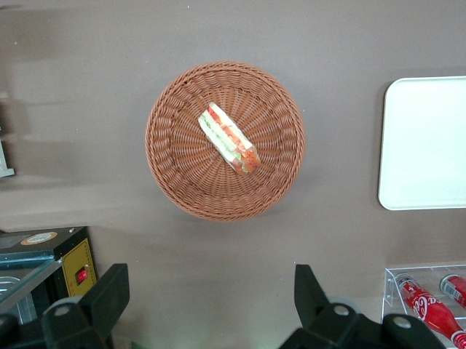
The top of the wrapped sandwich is 4.9 inches above the work surface.
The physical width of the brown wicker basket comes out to 11.5 inches.
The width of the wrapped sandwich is 2.0 inches.
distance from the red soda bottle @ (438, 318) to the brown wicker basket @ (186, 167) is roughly 21.2 inches
